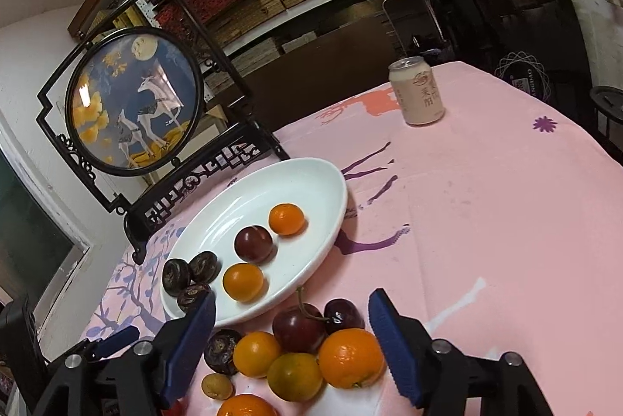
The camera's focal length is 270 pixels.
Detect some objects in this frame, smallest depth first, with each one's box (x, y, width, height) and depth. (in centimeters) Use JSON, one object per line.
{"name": "dark red cherry", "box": [324, 298, 41, 36], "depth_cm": 17.5}
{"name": "dark red cherry", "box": [272, 304, 55, 50], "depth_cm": 17.6}
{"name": "green olive", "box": [201, 373, 33, 27], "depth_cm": 18.2}
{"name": "dark red cherry", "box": [234, 225, 39, 39], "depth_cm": 26.6}
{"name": "beige drink can", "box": [389, 56, 56, 69], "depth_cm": 28.9}
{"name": "white oval plate", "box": [169, 158, 178, 169], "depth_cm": 32.6}
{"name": "round decorative table screen", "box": [65, 28, 138, 148], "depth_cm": 41.4}

